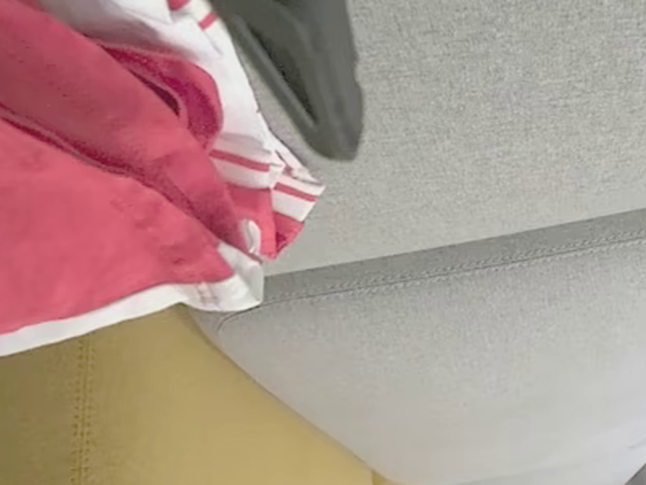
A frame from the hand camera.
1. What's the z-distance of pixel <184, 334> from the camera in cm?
About 73.7 cm.
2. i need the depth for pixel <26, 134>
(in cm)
Looks like 20.5 cm.
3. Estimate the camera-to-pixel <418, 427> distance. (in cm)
Close to 97.4 cm.
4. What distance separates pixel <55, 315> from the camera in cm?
Somewhere near 27.9 cm.
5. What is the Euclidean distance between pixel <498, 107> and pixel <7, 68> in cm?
That's roughly 17.6 cm.
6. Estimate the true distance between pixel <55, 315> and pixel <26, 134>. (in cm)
I'd say 8.9 cm.
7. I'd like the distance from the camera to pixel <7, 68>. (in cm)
Its depth is about 21.7 cm.
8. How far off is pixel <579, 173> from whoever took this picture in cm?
Close to 38.3 cm.
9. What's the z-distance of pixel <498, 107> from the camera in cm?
About 31.6 cm from the camera.
